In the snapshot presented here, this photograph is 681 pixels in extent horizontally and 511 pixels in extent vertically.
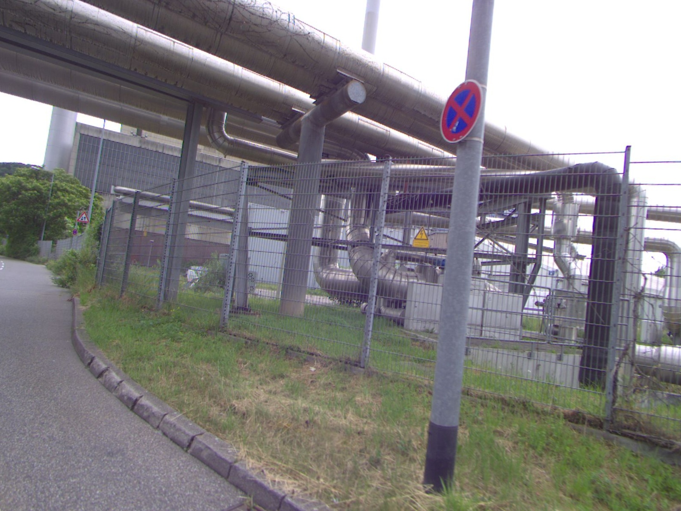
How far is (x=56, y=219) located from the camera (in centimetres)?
5838

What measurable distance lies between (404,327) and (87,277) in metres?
9.19

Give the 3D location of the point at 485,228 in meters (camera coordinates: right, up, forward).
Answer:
(1.53, 0.28, 4.34)

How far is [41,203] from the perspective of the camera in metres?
69.1

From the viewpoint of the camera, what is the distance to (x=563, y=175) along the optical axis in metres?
4.08

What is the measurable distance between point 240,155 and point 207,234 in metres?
4.34

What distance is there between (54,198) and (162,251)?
199 feet

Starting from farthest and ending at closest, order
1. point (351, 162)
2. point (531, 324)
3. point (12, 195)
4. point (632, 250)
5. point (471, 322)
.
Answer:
point (12, 195) > point (531, 324) > point (351, 162) > point (632, 250) > point (471, 322)

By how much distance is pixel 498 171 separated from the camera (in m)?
4.44

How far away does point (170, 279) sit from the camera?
32.1 ft

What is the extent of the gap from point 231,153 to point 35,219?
224 ft

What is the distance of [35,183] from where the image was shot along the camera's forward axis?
186ft

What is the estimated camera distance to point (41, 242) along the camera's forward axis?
5425 centimetres

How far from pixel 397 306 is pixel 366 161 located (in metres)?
8.29

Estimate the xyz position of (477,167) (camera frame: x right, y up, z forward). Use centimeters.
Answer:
(93, 58, 282)

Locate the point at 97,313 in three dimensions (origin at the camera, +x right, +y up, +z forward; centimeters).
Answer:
(-442, -102, 791)

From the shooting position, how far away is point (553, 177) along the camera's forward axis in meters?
4.16

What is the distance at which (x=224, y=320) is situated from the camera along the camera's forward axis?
6341mm

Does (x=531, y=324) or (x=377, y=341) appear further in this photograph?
(x=531, y=324)

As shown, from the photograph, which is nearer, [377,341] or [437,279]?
[377,341]

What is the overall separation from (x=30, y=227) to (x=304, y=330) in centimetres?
6539

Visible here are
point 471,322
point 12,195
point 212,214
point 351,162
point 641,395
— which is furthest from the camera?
point 12,195
